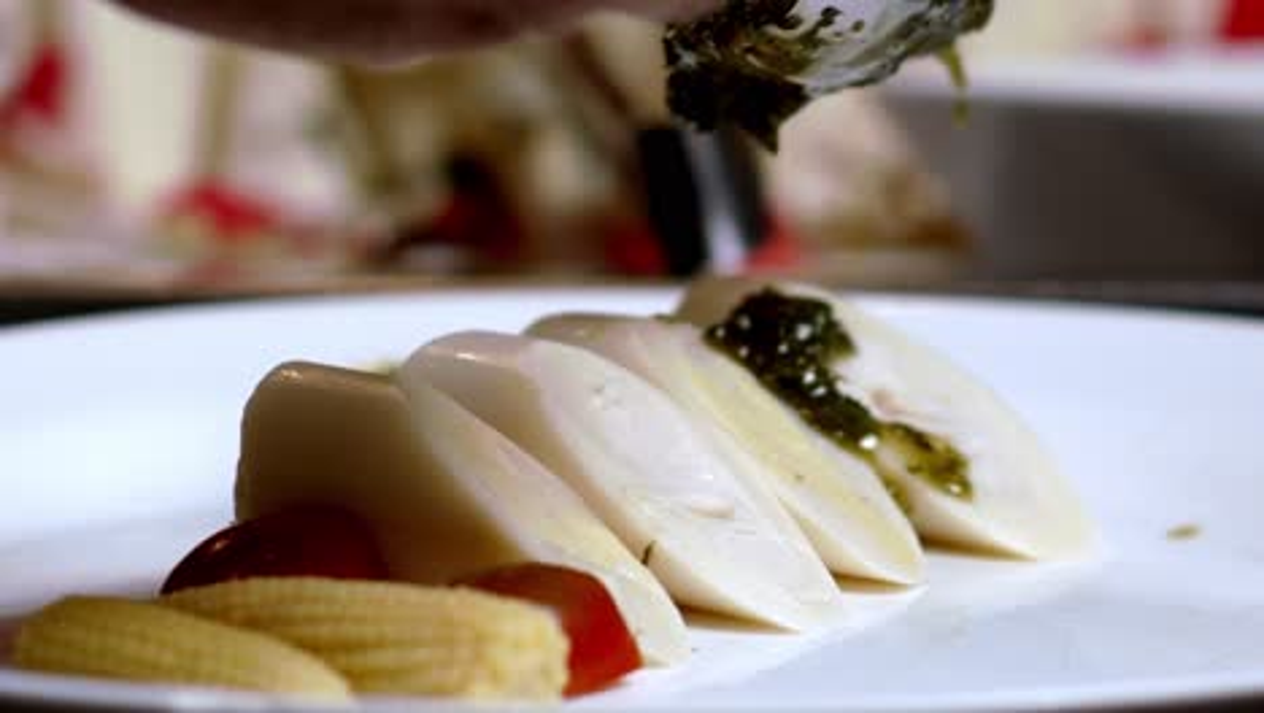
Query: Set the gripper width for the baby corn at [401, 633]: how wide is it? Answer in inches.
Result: 0.5 inches.
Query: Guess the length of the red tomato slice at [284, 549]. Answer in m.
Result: 0.027 meters.
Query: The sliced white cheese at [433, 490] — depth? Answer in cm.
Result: 47.2 centimeters.
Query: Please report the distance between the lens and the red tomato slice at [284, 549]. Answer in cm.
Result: 47.4 centimeters.
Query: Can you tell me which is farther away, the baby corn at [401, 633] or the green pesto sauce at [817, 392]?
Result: The green pesto sauce.
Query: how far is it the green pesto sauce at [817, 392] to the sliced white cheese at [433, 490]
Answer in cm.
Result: 8.9 centimeters.
